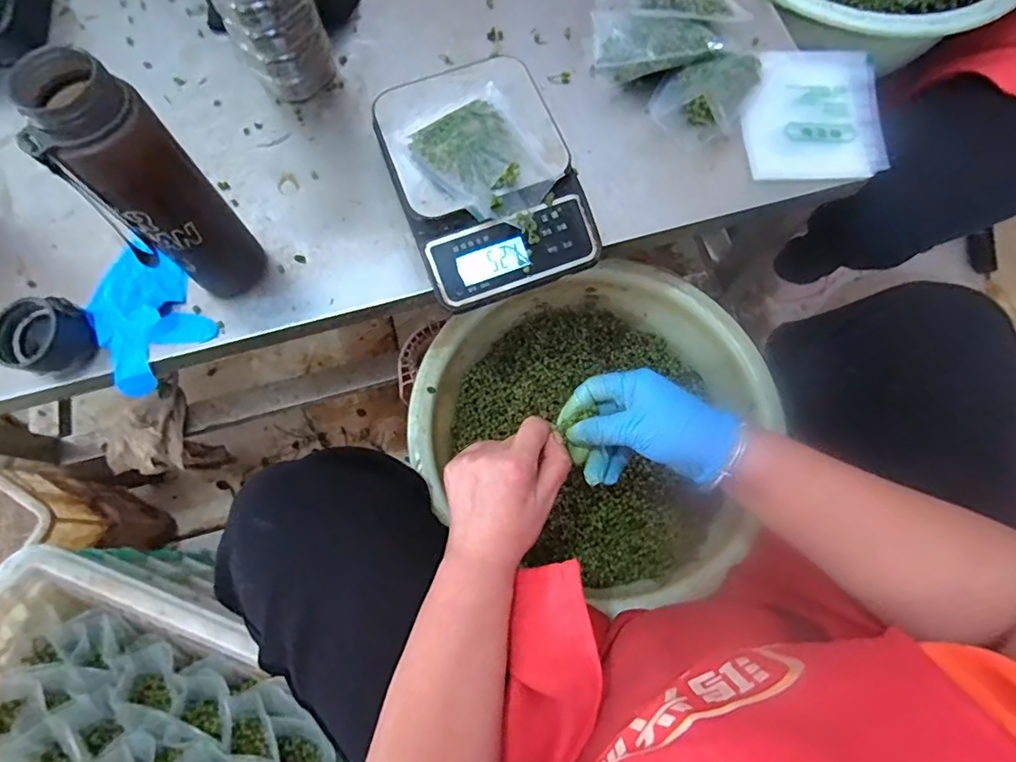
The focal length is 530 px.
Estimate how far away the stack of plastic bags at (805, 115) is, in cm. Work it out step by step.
Edge pixels: (740, 117), (879, 117)
Physical size ~ 13.6 cm
Size in pixels = 879 - 740 = 139 px
Depth = focal length * physical size / size in pixels = 530 * 13.6 / 139 = 51.9 cm
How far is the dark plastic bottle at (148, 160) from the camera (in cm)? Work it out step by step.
Edge pixels: (14, 67), (265, 273)
Physical size ~ 23.8 cm
Size in pixels = sqrt((265 - 14)**2 + (273 - 67)**2) = 325 px
Depth = focal length * physical size / size in pixels = 530 * 23.8 / 325 = 38.8 cm
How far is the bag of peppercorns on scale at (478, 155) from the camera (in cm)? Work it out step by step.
Edge pixels: (446, 112), (523, 230)
Physical size ~ 11.5 cm
Size in pixels = sqrt((523 - 446)**2 + (230 - 112)**2) = 141 px
Depth = focal length * physical size / size in pixels = 530 * 11.5 / 141 = 43.2 cm
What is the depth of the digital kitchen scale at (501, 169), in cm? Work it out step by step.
Edge pixels: (444, 71), (527, 290)
Physical size ~ 20.8 cm
Size in pixels = sqrt((527 - 444)**2 + (290 - 71)**2) = 234 px
Depth = focal length * physical size / size in pixels = 530 * 20.8 / 234 = 47.1 cm
